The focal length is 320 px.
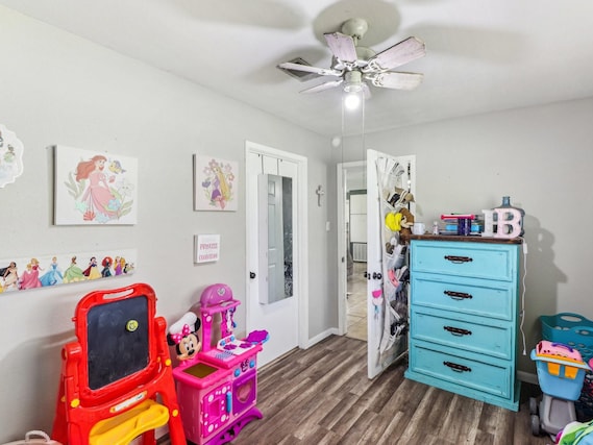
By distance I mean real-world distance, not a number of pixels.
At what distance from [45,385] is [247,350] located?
1.11 meters

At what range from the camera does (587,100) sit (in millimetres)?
2538

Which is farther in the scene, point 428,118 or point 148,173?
point 428,118

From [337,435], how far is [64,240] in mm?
2029

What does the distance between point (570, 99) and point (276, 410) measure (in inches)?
134

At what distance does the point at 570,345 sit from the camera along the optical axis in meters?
2.32

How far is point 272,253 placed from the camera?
3.16 m

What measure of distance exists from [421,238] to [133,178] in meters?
2.25

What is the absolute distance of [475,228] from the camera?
106 inches

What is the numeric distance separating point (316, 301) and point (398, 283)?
3.52ft

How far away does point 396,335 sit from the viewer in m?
3.04

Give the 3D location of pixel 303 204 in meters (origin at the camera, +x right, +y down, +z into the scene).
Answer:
(0.08, -0.19, 3.48)

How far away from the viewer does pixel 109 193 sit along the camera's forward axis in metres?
1.93

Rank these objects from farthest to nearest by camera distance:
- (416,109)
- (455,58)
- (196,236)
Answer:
(416,109) > (196,236) > (455,58)

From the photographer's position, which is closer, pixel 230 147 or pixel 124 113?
pixel 124 113

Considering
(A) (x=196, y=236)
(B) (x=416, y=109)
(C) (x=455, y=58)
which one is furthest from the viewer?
(B) (x=416, y=109)

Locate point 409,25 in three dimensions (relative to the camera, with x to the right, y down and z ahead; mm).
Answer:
(574, -1002, 1624)

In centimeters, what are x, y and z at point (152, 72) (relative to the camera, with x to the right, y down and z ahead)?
(-94, -98, 215)

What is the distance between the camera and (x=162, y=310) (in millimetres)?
2206

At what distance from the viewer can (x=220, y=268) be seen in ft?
8.58

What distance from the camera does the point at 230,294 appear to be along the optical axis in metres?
2.50

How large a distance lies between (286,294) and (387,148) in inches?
76.0

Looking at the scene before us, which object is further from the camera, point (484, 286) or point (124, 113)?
point (484, 286)
